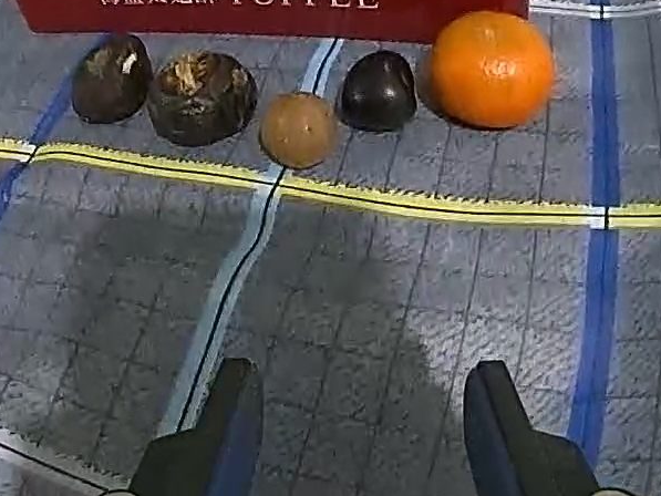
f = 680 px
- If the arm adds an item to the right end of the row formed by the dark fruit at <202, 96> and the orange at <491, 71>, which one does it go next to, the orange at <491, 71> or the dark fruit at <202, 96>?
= the orange
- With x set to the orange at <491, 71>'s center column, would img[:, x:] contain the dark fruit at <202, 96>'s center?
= no
